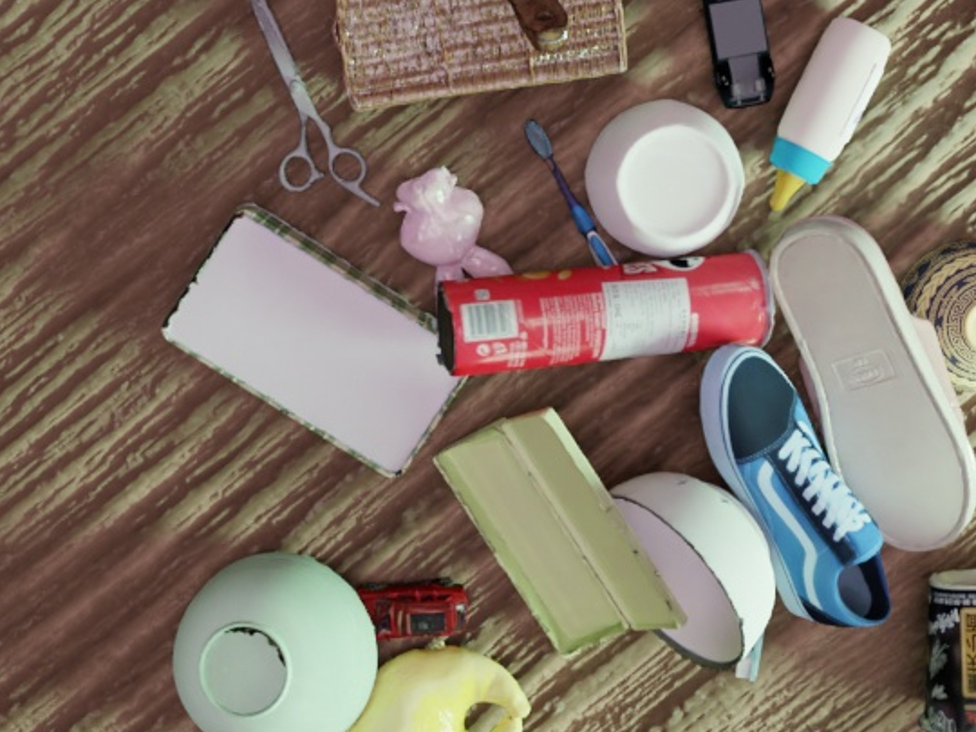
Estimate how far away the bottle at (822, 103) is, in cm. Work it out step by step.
Edges: (867, 25), (773, 211)
Actual size across the view ≈ 15.1 cm
Apparent size = √((867 - 773)² + (211 - 25)²) = 208 px
Focal length ≈ 1660 px
Distance = focal length × actual size / apparent size = 1660 × 15.1 / 208 = 120.5 cm
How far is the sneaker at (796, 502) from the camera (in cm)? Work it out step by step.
Edges: (722, 346), (862, 626)
Actual size across the view ≈ 22.3 cm
Apparent size = √((862 - 722)² + (626 - 346)²) = 313 px
Distance = focal length × actual size / apparent size = 1660 × 22.3 / 313 = 118.3 cm
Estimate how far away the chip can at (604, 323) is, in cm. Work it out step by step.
Edges: (438, 334), (771, 297)
Actual size across the view ≈ 23.6 cm
Apparent size = √((771 - 438)² + (334 - 297)²) = 335 px
Distance = focal length × actual size / apparent size = 1660 × 23.6 / 335 = 116.9 cm
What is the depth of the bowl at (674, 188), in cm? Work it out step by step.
Edges: (584, 178), (744, 178)
Actual size across the view ≈ 11.5 cm
Apparent size = 744 - 584 = 160 px
Distance = focal length × actual size / apparent size = 1660 × 11.5 / 160 = 119.3 cm
